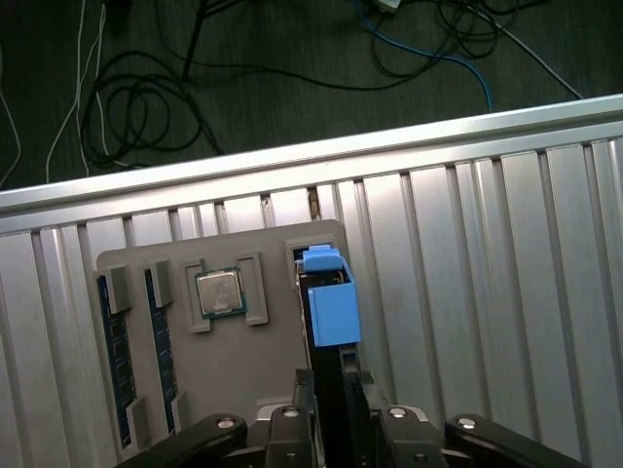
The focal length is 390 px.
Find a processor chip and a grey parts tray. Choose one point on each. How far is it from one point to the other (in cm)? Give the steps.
Processor chip: pixel (221, 296), depth ≈ 30.7 cm
Grey parts tray: pixel (182, 365), depth ≈ 32.0 cm
Offset across the image ≈ 6.9 cm
Depth offset = 32.0 - 30.7 = 1.3 cm
Total distance = sqrt(offset across the image^2 + depth offset^2) = sqrt(6.9^2 + 1.3^2) = 7.0 cm
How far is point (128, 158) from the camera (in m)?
1.163
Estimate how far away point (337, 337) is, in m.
0.168
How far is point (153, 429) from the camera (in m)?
0.318
